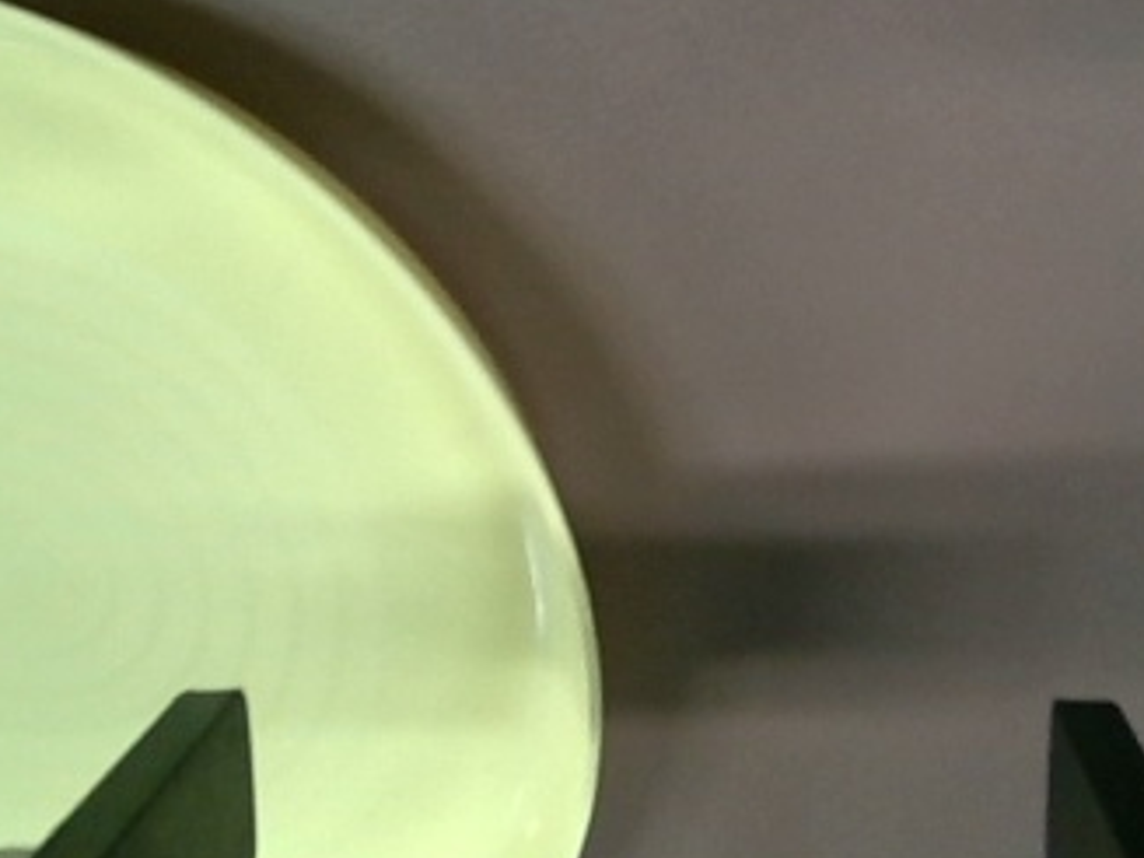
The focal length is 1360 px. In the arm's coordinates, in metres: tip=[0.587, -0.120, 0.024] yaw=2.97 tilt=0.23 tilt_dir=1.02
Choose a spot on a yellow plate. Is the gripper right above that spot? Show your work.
Yellow plate: at (50, 418)
Going straight down, the gripper lands at: (689, 613)
Offset right in the image ≈ -0.085 m
Offset up in the image ≈ 0.030 m
Image right, in the arm's axes = (cos(yaw), sin(yaw)) = (cos(2.97), sin(2.97)) = (-0.985, 0.171)
Image up, in the arm's axes = (-sin(yaw), cos(yaw)) = (-0.171, -0.985)
Move = offset right · image right + offset up · image up = -0.085 · (-0.985, 0.171) + 0.030 · (-0.171, -0.985) = (0.079, -0.044) m
Target = tip + move = (0.587, -0.120) + (0.079, -0.044) = (0.666, -0.164) m
Length of the move = √(0.079² + (-0.044)²) = 0.090 m
Lined up (within 0.02 m)? 0.090 ≥ 0.02, so no
